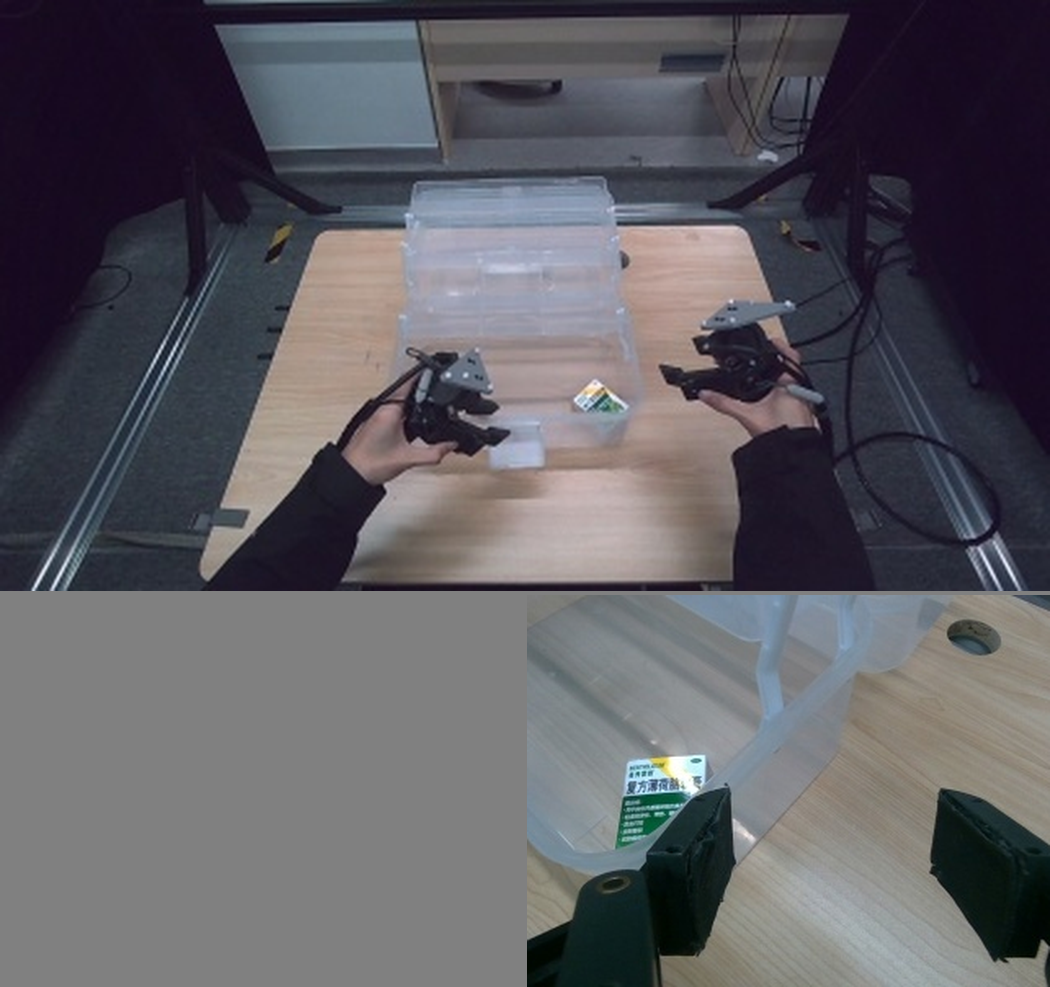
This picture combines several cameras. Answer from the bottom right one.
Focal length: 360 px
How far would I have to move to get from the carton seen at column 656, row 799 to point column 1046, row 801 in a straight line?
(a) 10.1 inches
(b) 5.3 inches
(a) 10.1 inches
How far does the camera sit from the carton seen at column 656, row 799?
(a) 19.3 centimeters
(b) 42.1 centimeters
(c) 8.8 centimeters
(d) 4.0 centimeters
(a) 19.3 centimeters
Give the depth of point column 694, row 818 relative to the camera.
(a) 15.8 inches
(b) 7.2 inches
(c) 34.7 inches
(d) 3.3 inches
(d) 3.3 inches
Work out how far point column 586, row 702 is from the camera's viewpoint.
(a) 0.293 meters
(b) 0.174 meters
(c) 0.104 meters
(a) 0.293 meters
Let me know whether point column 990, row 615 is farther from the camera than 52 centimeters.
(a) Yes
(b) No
(b) No
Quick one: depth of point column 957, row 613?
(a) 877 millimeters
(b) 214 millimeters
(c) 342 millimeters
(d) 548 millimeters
(c) 342 millimeters
